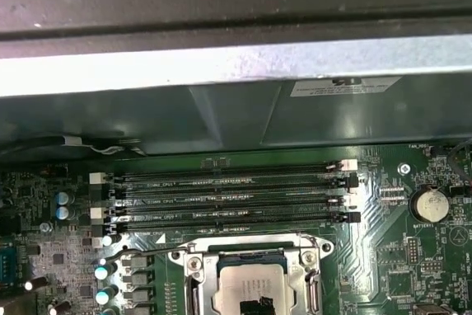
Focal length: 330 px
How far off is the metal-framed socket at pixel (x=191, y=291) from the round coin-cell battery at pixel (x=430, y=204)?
156 millimeters

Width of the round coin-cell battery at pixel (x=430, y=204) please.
22 millimeters

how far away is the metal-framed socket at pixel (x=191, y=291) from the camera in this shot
201 millimeters

